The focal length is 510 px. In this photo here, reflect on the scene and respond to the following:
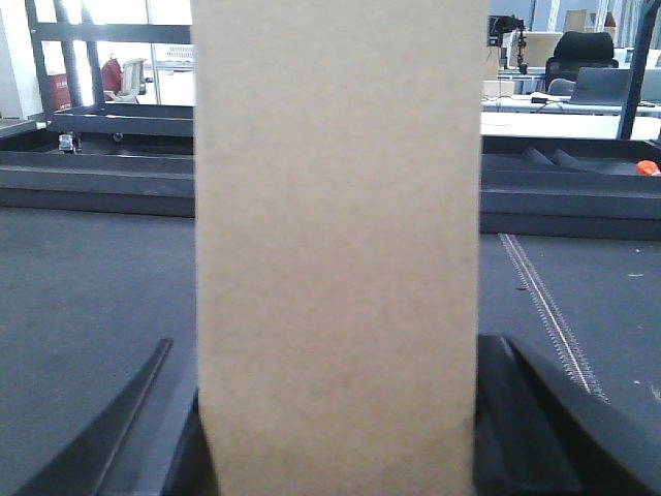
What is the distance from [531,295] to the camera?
0.752 meters

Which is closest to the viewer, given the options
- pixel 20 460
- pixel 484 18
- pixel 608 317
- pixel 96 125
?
pixel 484 18

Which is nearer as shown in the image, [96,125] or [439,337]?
[439,337]

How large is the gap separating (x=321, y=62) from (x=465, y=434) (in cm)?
6.8

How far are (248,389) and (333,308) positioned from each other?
20 mm

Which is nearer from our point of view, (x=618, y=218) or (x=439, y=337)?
(x=439, y=337)

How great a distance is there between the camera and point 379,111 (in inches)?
3.35

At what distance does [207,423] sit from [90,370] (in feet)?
1.826

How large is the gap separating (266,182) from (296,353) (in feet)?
0.098

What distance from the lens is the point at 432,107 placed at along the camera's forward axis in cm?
8.5

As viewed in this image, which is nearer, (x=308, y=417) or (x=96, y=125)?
(x=308, y=417)

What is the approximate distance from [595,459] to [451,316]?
2.9 cm

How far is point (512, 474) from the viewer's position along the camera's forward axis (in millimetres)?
71

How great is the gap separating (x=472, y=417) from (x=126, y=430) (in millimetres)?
57

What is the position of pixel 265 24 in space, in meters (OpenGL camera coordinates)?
(-0.010, 0.034, -0.085)

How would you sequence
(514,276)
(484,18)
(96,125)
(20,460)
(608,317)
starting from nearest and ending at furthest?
(484,18)
(20,460)
(608,317)
(514,276)
(96,125)

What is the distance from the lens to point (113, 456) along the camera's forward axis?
0.073 meters

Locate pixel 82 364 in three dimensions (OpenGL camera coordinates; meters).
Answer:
(-0.280, -0.151, -0.583)

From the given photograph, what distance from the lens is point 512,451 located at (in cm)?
7.5

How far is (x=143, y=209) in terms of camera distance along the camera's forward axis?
1033 millimetres

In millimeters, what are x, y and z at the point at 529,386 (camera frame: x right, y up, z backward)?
(34, -27, -88)

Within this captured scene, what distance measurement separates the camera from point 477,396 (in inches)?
3.49

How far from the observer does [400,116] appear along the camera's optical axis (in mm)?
85
